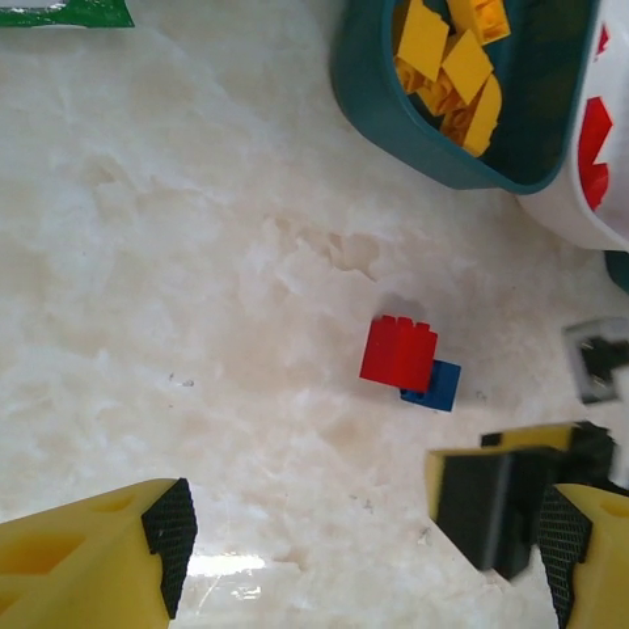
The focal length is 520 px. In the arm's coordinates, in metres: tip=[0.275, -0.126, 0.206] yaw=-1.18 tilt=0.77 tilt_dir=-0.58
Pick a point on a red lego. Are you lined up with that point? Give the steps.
Red lego: at (399, 355)
Spot straight below the gripper: (114, 372)
Offset right in the image ≈ 0.151 m
Offset up in the image ≈ 0.002 m
Image right, in the arm's axes = (cos(yaw), sin(yaw)) = (cos(-1.18), sin(-1.18)) = (0.381, -0.925)
Image up, in the arm's axes = (-sin(yaw), cos(yaw)) = (0.925, 0.381)
Move = offset right × image right + offset up × image up = 0.151 × (0.381, -0.925) + 0.002 × (0.925, 0.381) = (0.059, -0.139) m
New position = tip + move = (0.275, -0.126) + (0.059, -0.139) = (0.334, -0.265) m
Distance to move = √(0.059² + (-0.139)²) = 0.151 m
Lined up (within 0.02 m)? 0.151 ≥ 0.02, so no
